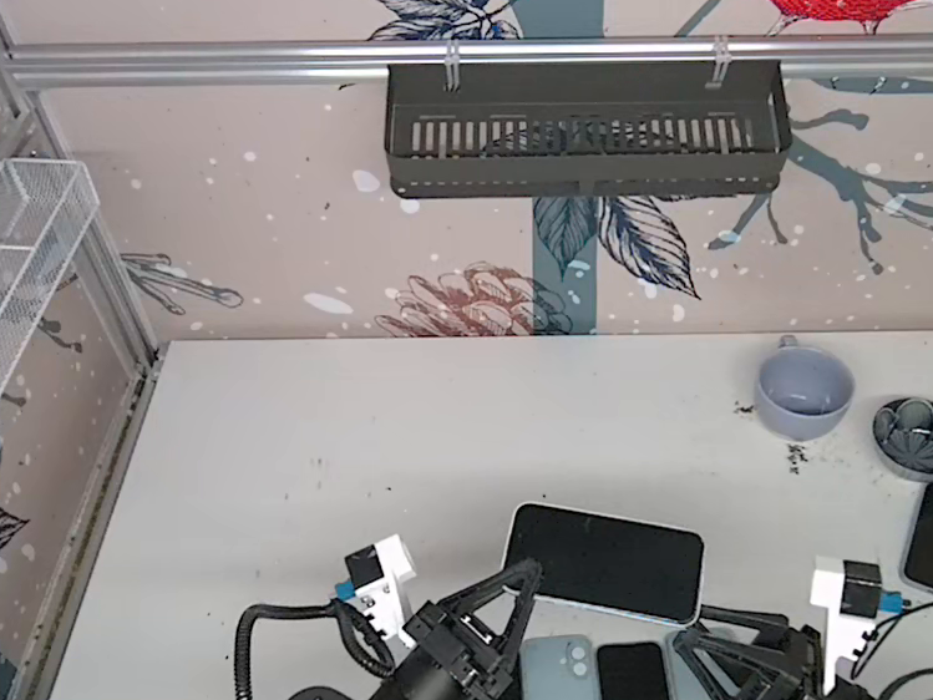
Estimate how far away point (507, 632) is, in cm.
65.2
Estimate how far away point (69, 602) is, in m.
1.054
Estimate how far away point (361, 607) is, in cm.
69.1
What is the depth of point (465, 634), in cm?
64.8
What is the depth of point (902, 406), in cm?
110.7
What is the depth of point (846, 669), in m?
0.661
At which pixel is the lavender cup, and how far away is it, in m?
(804, 392), 1.146 m
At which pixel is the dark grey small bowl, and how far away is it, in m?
(919, 437), 1.117 m
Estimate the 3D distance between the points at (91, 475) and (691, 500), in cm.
76.9
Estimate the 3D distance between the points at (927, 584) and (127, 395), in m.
1.059
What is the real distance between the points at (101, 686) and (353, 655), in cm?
44.4
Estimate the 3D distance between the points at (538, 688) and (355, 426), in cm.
43.2
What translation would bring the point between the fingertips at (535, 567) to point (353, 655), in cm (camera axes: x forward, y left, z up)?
-5.5, 12.8, -5.3
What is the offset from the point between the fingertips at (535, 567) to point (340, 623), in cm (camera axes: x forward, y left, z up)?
-1.8, 14.4, -3.9
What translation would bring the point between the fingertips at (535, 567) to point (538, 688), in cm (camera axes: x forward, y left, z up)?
23.1, -0.6, -16.0
